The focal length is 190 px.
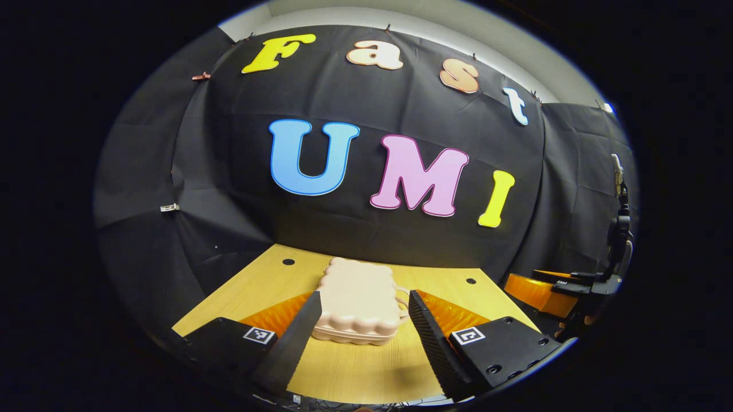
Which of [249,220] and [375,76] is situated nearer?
[375,76]

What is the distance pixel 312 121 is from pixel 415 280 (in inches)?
32.93

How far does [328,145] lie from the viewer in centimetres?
62.3

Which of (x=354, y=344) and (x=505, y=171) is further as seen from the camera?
(x=505, y=171)

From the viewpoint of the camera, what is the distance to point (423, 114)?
0.59 metres

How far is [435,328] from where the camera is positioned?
0.09 m

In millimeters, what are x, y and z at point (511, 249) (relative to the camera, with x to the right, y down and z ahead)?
(848, 274, 796)

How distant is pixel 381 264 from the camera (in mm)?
813

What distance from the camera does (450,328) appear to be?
87 millimetres

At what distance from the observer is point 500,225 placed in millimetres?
741

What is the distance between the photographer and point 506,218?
2.392 feet

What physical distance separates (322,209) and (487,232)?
781 millimetres

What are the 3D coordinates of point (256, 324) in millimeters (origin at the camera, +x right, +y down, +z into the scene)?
(-77, 93, 87)

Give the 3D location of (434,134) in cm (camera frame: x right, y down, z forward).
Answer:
(26.7, -32.2, 61.7)

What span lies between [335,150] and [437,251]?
0.66 m

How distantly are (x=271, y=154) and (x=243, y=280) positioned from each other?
55.8 centimetres

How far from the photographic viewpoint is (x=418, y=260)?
80.1cm

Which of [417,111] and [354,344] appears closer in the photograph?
[354,344]

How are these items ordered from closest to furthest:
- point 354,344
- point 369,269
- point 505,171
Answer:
point 354,344
point 369,269
point 505,171

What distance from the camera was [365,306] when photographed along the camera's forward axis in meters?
0.35

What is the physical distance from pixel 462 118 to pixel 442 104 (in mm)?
108

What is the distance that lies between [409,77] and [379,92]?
15.3 cm

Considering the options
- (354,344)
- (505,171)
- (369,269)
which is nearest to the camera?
(354,344)
